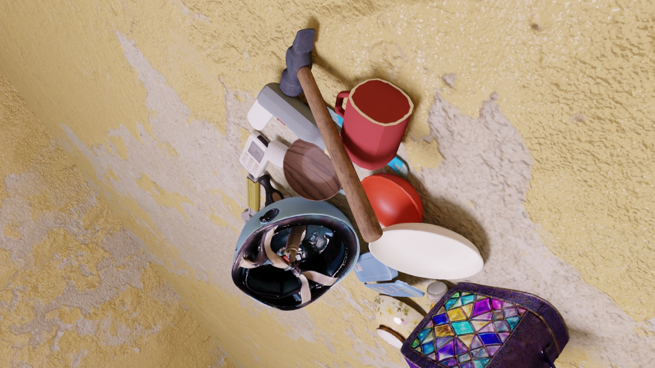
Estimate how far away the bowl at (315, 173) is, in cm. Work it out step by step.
Opposite edges: (312, 143), (312, 200)
Real span parallel to the image plane ≈ 10.3 cm
Apparent span = 200 - 143 = 57 px
Focal length ≈ 470 px
Distance = focal length × real span / apparent span = 470 × 10.3 / 57 = 84.9 cm
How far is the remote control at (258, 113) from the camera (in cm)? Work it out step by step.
Opposite edges: (250, 107), (267, 124)
Real span parallel to the image plane ≈ 4.5 cm
Apparent span = √((267 - 250)² + (124 - 107)²) = 24 px
Distance = focal length × real span / apparent span = 470 × 4.5 / 24 = 88.1 cm
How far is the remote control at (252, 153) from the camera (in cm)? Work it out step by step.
Opposite edges: (266, 139), (249, 177)
Real span parallel to the image plane ≈ 9.1 cm
Apparent span = √((266 - 249)² + (177 - 139)²) = 42 px
Distance = focal length × real span / apparent span = 470 × 9.1 / 42 = 101.8 cm
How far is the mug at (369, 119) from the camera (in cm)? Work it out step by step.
Opposite edges: (373, 78), (373, 170)
Real span parallel to the image plane ≈ 13.0 cm
Apparent span = 170 - 78 = 92 px
Distance = focal length × real span / apparent span = 470 × 13.0 / 92 = 66.4 cm
